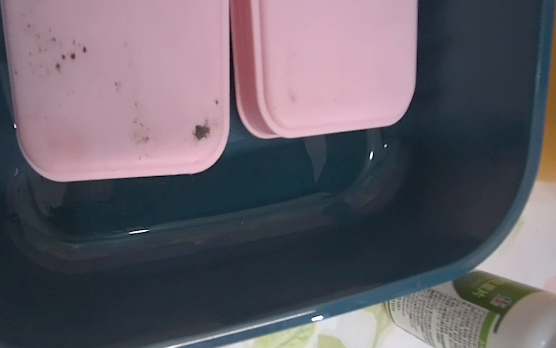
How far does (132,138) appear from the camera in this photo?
0.489ft

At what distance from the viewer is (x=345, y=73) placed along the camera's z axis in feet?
0.64

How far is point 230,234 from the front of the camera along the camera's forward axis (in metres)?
0.20

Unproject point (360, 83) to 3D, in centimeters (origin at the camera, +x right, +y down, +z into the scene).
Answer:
(3.6, -3.9, 20.1)

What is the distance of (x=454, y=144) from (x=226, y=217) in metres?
0.12

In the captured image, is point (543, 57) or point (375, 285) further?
point (543, 57)

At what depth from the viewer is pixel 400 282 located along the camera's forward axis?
16.5 centimetres

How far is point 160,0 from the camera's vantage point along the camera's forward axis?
152 mm

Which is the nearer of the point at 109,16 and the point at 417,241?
the point at 109,16

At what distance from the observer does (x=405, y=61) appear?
0.21 metres

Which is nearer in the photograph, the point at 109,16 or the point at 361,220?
the point at 109,16

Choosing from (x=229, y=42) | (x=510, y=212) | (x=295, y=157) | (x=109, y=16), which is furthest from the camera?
(x=295, y=157)

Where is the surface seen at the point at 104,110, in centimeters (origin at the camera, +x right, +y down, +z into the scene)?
(-7.0, -2.5, 14.3)

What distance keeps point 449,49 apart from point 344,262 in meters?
0.11

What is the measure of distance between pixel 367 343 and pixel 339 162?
115 mm

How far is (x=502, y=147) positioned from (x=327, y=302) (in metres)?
0.11

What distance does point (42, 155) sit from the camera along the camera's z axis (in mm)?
134

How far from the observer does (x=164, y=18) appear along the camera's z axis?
153 millimetres

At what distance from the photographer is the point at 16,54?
12.8cm

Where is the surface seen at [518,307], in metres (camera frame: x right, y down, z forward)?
(0.108, 0.060, 0.201)

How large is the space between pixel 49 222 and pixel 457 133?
0.671ft

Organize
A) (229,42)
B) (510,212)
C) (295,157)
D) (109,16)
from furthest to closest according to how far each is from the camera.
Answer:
1. (295,157)
2. (510,212)
3. (229,42)
4. (109,16)

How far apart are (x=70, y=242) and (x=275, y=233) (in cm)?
10.8
